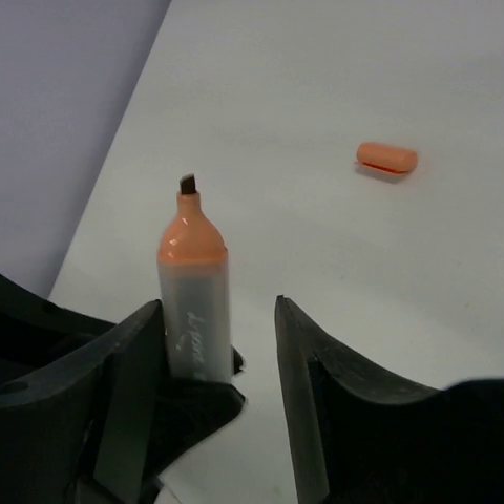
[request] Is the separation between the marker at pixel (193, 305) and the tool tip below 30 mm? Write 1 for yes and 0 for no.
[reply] 1
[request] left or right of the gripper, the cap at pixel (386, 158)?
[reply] right
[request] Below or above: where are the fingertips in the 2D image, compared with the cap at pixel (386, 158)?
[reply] below
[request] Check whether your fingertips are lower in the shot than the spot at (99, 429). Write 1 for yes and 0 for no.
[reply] 0
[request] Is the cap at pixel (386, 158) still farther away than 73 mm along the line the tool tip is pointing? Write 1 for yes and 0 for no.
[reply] 1
